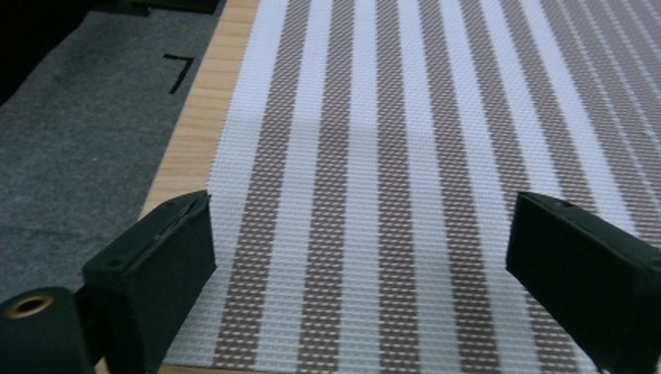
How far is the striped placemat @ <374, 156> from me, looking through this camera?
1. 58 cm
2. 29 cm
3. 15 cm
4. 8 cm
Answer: 3
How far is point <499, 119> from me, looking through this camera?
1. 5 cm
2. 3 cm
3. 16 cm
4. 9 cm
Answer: 3
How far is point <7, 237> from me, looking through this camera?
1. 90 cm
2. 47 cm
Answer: 1
